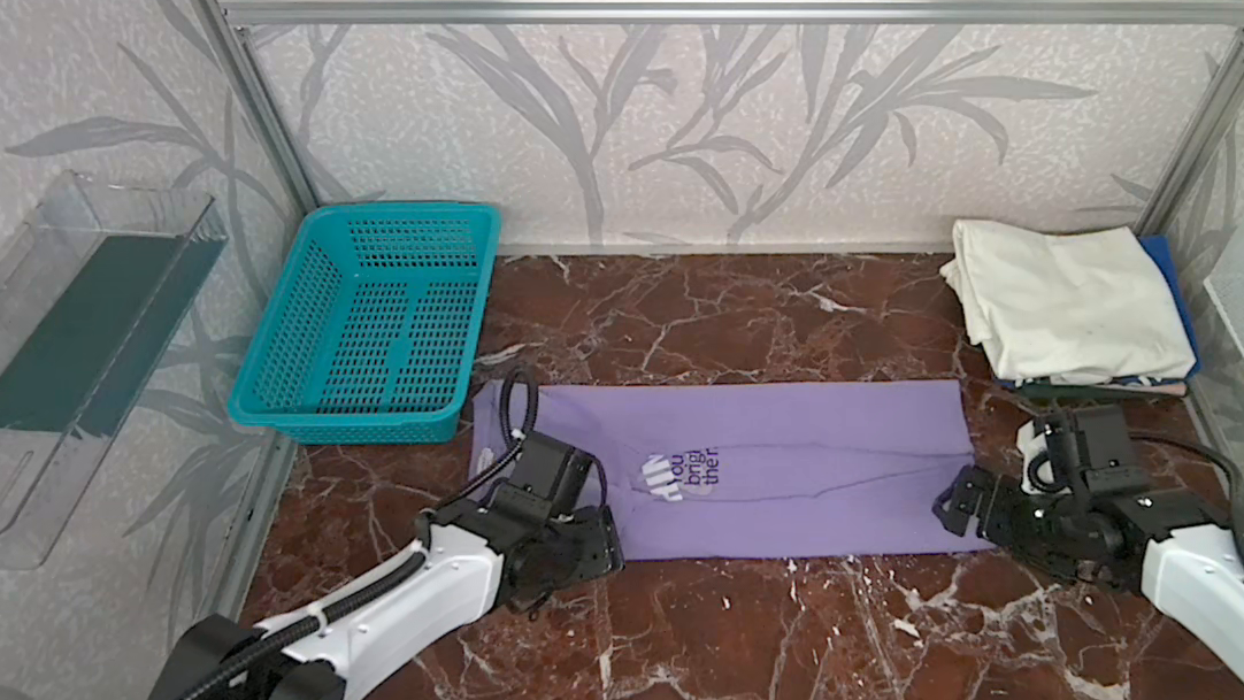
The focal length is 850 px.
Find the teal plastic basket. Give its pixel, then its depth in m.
(374, 332), 1.143 m
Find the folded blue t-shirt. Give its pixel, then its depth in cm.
(1160, 247), 120.3 cm
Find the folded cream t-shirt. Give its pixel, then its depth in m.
(1089, 305), 1.061 m
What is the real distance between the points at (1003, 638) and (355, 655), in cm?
66.6
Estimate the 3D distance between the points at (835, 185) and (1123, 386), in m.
0.460
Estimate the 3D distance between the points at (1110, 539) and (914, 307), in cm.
59.6
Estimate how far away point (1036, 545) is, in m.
0.753
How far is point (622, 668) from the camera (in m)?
0.864
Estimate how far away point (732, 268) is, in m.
1.229
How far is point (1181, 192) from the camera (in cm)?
116.7
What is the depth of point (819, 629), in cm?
88.7
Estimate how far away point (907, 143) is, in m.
1.156
